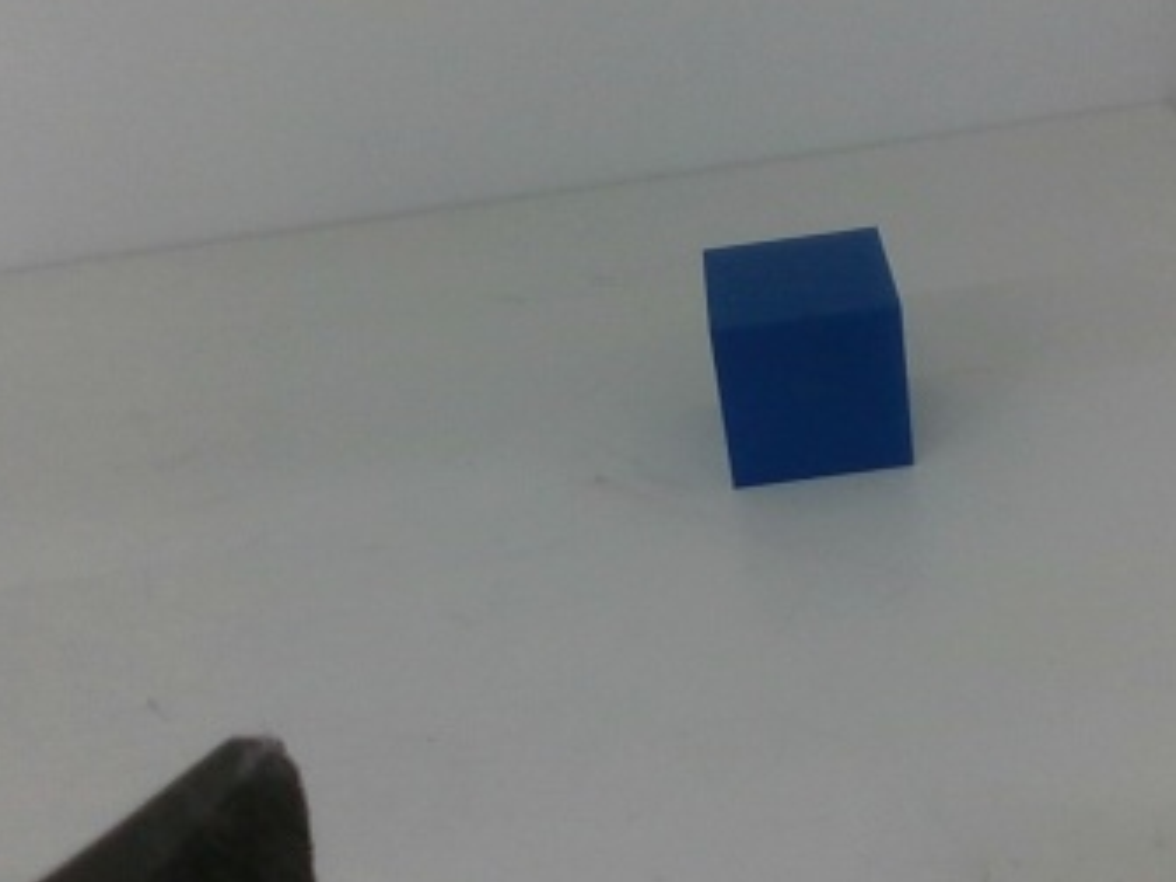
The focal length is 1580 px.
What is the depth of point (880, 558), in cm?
40.4
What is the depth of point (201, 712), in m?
0.383
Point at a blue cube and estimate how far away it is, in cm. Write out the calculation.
Position in the image: (803, 302)
Edge pixels: (794, 238), (826, 474)
Span in pixels = √((826 - 794)² + (474 - 238)²) = 238 px
Real span ≈ 6.8 cm
Distance from the camera = focal length × real span / span in pixels = 1580 × 6.8 / 238 = 45.1 cm
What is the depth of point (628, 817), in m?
0.337
